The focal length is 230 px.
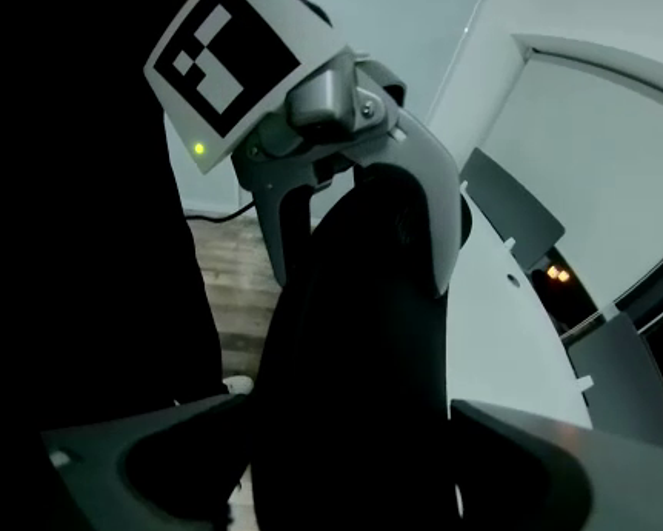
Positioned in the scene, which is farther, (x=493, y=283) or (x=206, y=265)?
(x=206, y=265)

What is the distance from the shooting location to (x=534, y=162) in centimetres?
94.2

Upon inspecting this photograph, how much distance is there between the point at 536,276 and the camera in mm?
808

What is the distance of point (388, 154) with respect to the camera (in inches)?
4.75

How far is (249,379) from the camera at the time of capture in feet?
3.39

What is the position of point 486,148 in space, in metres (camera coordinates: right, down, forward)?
(1.041, -0.819, 1.314)

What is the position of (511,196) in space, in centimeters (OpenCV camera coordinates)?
(84.1, -34.4, 90.5)

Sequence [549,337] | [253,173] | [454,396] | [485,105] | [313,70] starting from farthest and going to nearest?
[485,105]
[549,337]
[454,396]
[253,173]
[313,70]

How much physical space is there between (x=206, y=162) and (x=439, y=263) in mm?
148

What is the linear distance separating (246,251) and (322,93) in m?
1.61

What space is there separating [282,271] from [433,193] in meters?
0.12

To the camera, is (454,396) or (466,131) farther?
(466,131)

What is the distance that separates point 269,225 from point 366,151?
7.8cm

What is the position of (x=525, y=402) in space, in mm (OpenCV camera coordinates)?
(485, 337, 412)

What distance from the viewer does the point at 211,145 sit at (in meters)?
0.11

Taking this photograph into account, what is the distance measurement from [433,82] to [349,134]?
5.340ft

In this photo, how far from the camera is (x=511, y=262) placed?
840mm

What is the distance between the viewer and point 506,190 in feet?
3.07

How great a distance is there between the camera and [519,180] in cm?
104.4

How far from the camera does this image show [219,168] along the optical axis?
1506 mm

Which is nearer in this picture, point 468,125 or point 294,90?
point 294,90

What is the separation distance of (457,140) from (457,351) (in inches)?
59.74

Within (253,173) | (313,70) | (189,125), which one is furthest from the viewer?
(253,173)
